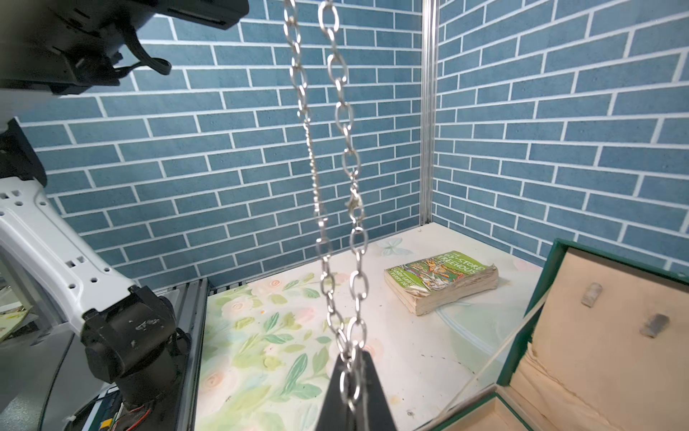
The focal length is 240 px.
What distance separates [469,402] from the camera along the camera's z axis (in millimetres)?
259

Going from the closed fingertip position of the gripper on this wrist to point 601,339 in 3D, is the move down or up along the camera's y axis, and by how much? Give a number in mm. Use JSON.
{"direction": "down", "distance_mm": 48}

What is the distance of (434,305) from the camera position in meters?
0.468

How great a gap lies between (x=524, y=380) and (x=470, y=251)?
42.8 centimetres

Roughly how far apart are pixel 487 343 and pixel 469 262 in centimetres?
18.6

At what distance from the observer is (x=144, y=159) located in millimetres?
511

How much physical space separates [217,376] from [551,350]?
0.450 m

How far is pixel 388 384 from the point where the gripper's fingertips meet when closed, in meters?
0.308

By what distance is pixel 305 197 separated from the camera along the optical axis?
2.252 feet

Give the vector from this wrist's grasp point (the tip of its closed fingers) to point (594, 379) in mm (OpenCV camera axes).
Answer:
(225, 82, 126)

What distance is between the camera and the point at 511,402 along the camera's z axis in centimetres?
25.0

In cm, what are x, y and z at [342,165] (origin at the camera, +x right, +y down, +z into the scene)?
(-1.6, -15.9, 70.9)

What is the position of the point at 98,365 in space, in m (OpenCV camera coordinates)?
(-0.301, 0.159, 0.291)

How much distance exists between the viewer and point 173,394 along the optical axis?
346 mm

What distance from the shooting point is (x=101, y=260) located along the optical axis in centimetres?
30.9

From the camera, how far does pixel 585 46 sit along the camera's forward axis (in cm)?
43.0

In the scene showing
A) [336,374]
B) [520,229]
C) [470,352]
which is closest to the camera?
[336,374]

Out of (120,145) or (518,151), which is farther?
(518,151)

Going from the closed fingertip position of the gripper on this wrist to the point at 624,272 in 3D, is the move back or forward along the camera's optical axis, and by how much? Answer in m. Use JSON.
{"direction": "forward", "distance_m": 0.117}

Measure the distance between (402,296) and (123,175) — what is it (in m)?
0.624

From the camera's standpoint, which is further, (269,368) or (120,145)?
(120,145)

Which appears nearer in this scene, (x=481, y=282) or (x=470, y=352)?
(x=470, y=352)

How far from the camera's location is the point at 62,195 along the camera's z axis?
0.476 metres

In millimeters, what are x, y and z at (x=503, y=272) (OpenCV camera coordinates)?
(357, 105, 556)

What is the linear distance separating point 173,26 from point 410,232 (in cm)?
73.6

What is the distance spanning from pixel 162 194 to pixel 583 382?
2.422ft

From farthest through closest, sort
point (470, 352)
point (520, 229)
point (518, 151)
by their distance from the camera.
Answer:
1. point (520, 229)
2. point (518, 151)
3. point (470, 352)
